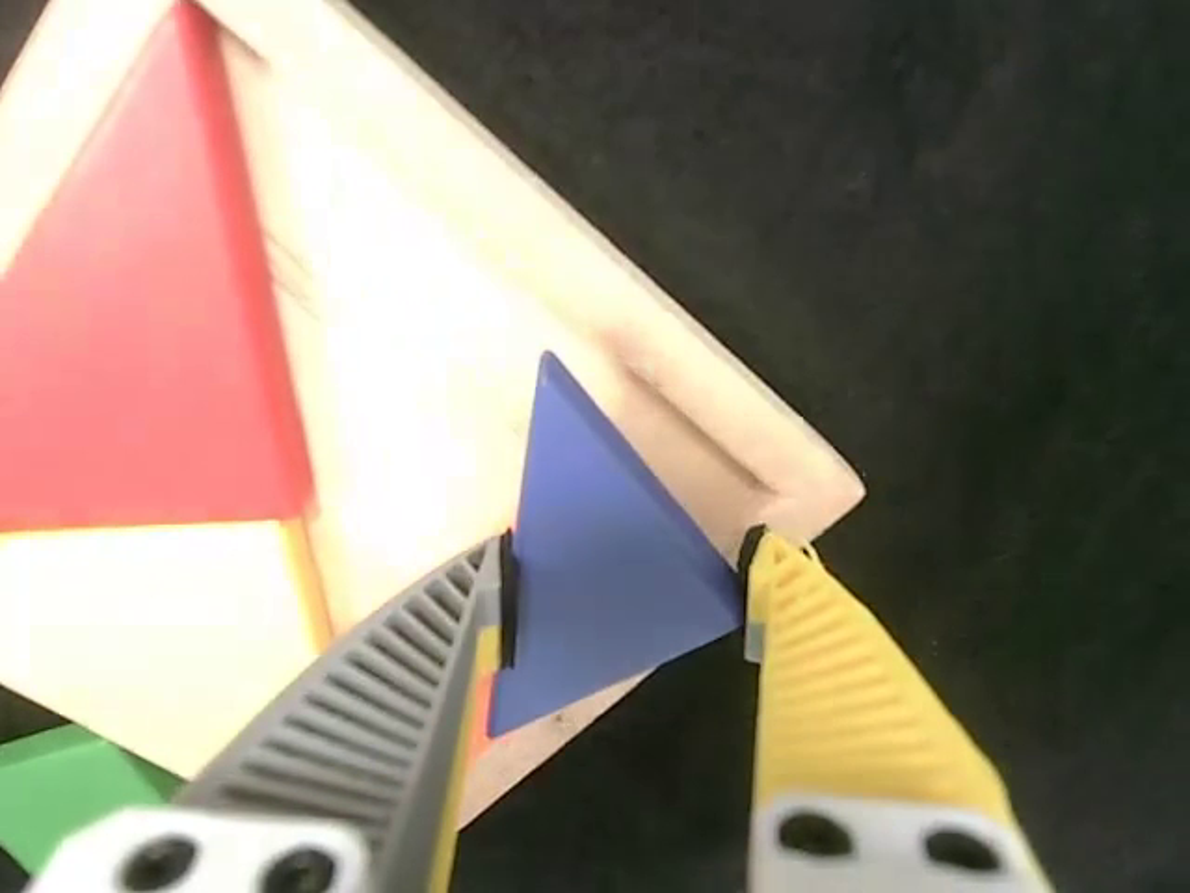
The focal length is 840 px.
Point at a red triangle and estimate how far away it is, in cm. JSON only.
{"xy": [151, 408], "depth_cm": 12.1}
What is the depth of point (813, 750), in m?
0.09
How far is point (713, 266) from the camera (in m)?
0.12
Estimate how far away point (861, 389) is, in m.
0.13
